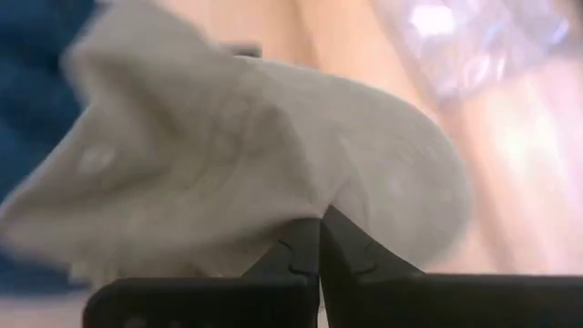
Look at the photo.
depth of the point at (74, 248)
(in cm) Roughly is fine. approx. 12 cm
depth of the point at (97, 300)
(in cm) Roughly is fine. approx. 4 cm
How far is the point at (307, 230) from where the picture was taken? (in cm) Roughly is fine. approx. 8 cm
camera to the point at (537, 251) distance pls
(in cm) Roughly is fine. approx. 26 cm
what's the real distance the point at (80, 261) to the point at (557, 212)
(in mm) approx. 372 mm
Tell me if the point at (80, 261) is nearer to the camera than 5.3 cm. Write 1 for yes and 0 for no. 0
